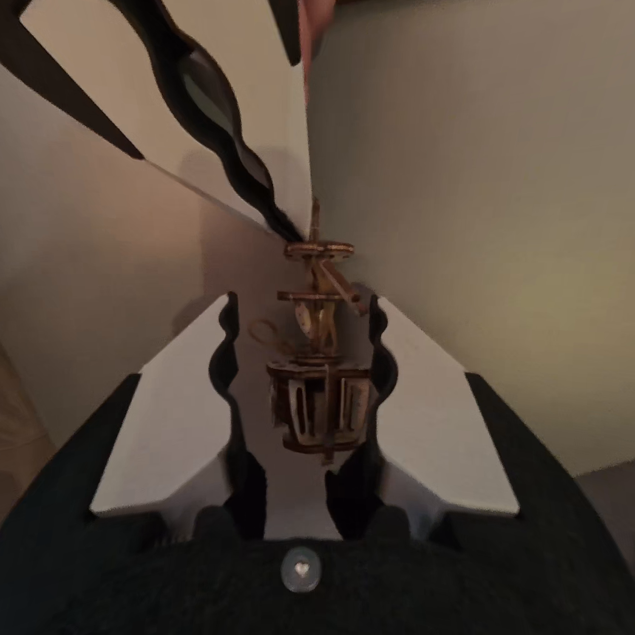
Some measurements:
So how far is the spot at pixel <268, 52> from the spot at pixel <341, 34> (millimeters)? roughly 72 mm
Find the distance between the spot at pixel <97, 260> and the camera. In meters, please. roughly 0.192 m
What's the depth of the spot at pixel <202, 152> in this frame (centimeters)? roughly 11.5 cm
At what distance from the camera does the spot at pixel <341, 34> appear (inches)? roughly 5.9 in
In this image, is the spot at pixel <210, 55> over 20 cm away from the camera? no
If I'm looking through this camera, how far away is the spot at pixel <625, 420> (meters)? roughly 0.147 m
